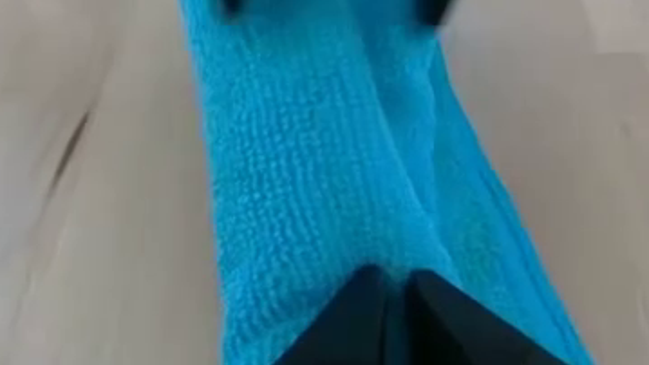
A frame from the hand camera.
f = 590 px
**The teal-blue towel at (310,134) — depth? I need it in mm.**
116 millimeters

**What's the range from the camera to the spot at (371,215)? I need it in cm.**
10.6 centimeters

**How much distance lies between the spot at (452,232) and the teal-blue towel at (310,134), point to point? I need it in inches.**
1.4 inches

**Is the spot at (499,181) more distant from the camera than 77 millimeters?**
yep

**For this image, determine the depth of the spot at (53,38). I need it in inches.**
6.8 inches

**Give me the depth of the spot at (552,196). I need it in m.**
0.134 meters

